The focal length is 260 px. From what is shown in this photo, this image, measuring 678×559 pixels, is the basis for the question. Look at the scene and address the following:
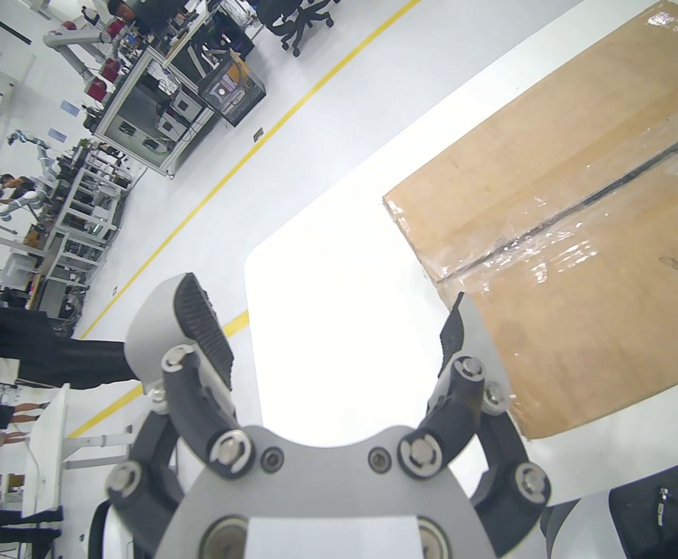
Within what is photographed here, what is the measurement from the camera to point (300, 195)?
1577 millimetres

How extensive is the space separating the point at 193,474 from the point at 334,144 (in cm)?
208.1

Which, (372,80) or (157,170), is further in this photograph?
(157,170)

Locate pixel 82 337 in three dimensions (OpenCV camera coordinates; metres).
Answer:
(-3.579, 0.815, 3.471)

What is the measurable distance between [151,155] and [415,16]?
2.98 meters

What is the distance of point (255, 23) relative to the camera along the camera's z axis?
3.16 meters

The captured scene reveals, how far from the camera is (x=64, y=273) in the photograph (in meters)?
4.06

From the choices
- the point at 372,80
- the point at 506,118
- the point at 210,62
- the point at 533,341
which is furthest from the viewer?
the point at 210,62

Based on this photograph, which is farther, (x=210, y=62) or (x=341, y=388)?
(x=210, y=62)

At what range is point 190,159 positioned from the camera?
2.92m

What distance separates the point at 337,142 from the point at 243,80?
1471mm

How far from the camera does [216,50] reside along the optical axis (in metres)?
2.87

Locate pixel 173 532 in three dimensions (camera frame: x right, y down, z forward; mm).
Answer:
(-33, 53, 48)

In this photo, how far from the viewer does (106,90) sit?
8.276 feet

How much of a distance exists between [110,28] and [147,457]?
400.1 centimetres

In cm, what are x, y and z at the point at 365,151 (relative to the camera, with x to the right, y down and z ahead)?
(19.8, -72.0, 138.5)

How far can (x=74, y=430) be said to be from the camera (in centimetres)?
269.2

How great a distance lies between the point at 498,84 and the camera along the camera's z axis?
1.336ft

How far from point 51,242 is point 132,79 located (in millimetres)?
3182

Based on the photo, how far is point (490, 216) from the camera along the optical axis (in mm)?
204

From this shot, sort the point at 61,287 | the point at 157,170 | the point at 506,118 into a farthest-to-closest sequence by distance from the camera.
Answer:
1. the point at 61,287
2. the point at 157,170
3. the point at 506,118

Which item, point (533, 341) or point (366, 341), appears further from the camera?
point (366, 341)

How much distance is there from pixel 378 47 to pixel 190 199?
2.12 m
